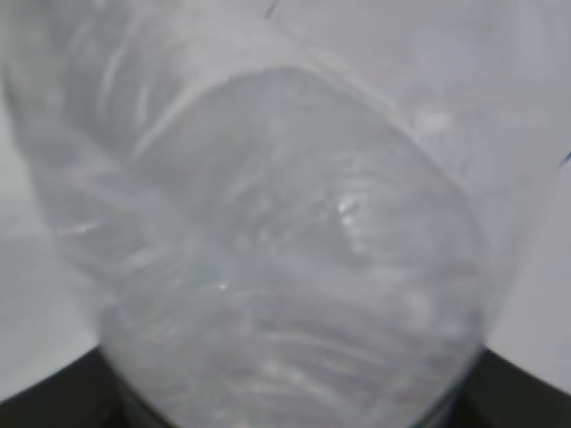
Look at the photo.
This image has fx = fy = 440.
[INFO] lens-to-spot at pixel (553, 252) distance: 38.3 centimeters.
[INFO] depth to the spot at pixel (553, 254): 38.4 centimeters.
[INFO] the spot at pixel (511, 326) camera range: 40.7 centimeters.
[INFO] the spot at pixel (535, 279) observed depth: 39.4 centimeters.
